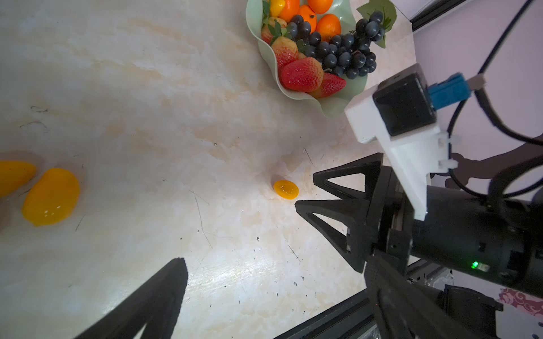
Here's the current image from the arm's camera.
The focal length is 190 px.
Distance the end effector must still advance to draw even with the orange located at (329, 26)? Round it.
31 cm more.
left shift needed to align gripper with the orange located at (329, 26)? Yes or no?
No
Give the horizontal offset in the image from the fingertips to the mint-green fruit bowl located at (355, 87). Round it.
Estimate: 13 cm to the right.
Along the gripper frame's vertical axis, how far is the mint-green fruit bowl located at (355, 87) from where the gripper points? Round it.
Move 5 cm up.
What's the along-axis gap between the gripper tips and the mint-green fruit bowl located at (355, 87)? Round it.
About 26 cm along the axis.
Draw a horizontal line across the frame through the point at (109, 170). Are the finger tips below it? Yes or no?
Yes.
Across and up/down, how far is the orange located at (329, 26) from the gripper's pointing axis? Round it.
It's 9 cm to the right and 13 cm up in the gripper's frame.
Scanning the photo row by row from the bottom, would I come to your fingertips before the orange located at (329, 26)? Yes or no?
Yes.
